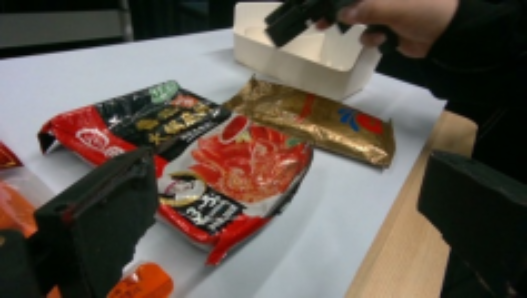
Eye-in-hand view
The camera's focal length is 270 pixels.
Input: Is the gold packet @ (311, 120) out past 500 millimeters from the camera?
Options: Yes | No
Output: No
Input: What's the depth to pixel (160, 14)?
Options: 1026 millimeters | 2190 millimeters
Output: 2190 millimeters
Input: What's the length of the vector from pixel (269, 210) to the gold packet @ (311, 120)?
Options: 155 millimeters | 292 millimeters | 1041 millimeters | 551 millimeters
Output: 155 millimeters
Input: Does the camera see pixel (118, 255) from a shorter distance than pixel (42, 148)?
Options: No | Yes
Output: Yes
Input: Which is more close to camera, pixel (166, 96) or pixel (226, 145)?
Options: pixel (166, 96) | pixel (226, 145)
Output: pixel (226, 145)
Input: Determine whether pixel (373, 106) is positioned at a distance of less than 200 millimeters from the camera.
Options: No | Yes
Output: No
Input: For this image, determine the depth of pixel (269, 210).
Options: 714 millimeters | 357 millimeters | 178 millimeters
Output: 178 millimeters
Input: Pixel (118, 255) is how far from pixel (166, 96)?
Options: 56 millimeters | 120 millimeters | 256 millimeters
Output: 256 millimeters
